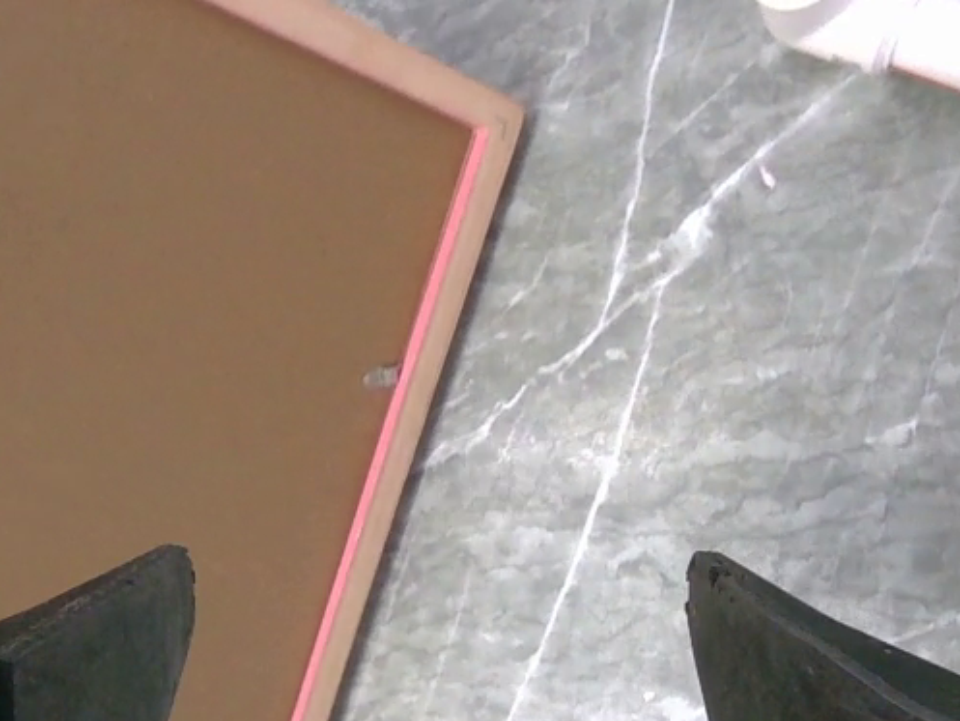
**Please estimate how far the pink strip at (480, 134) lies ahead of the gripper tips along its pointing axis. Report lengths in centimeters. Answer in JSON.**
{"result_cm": 24.0}

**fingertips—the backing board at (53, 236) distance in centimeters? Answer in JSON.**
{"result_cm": 21.2}

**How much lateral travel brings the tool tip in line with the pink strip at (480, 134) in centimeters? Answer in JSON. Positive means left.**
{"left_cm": -0.9}

